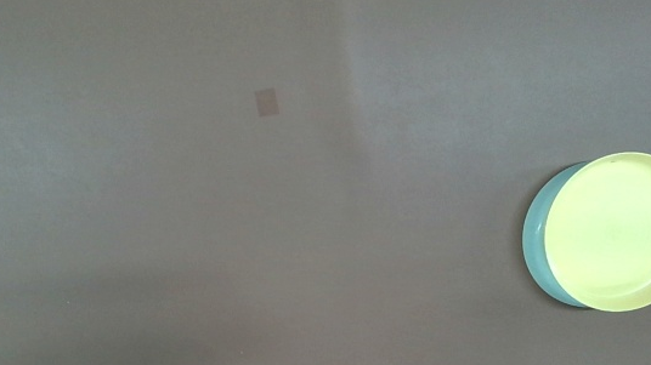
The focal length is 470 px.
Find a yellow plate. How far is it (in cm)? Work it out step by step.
Location: (615, 222)
Edge pixels: (613, 155), (613, 311)
Size in pixels = 311 − 155 = 156 px
Physical size ≈ 18.4 cm
Distance = focal length × physical size ÷ size in pixels = 470 × 18.4 ÷ 156 = 55.4 cm
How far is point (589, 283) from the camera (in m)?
0.57
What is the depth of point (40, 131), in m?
0.55
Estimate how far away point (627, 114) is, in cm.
55.3
